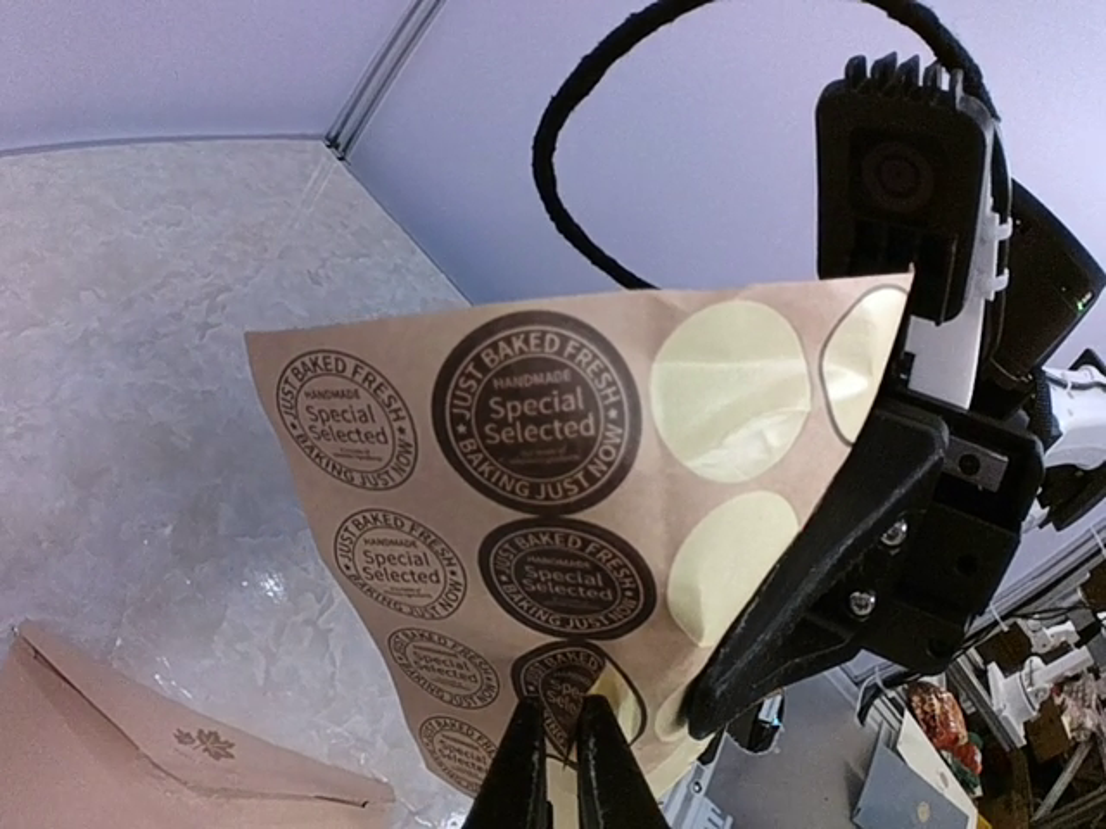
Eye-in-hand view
[request] To put the envelope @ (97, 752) dead centre, is aiming the camera a bit more to the left the correct fix?
[reply] yes
[request] Suppose a robot drags the envelope a little to the left. Relative to the image, is that away from the centre or toward the centre?
[reply] away from the centre
